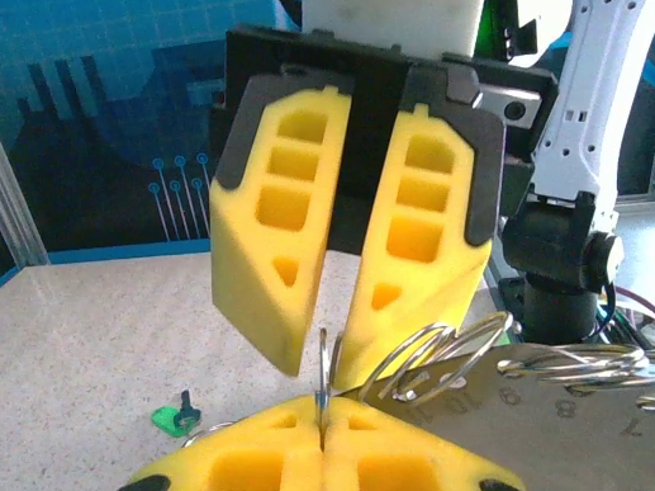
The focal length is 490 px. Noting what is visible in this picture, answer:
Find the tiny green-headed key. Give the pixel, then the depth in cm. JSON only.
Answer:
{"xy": [171, 418], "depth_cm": 44.7}

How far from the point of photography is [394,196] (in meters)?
0.10

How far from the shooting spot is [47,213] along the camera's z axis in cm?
82.4

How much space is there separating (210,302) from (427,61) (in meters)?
0.53

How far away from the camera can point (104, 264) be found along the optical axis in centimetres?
76.5

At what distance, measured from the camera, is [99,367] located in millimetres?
531

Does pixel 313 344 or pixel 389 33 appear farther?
pixel 313 344

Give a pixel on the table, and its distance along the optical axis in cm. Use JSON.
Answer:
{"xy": [38, 359], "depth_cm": 55.8}

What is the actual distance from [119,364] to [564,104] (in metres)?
0.50

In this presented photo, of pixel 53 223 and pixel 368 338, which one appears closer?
pixel 368 338

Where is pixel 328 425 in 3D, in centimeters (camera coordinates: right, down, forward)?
(0.0, 2.8, 7.8)

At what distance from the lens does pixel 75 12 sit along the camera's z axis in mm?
673

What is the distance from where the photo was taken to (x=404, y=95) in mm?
121

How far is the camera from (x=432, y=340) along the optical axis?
0.344 feet

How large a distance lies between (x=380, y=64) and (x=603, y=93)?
1.075 feet

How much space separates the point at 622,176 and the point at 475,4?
0.71 meters

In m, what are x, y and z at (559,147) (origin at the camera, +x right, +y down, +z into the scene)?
(0.188, -0.079, 0.401)

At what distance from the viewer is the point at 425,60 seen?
0.447 ft

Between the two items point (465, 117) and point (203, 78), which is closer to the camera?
point (465, 117)

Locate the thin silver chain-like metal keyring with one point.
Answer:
(583, 363)
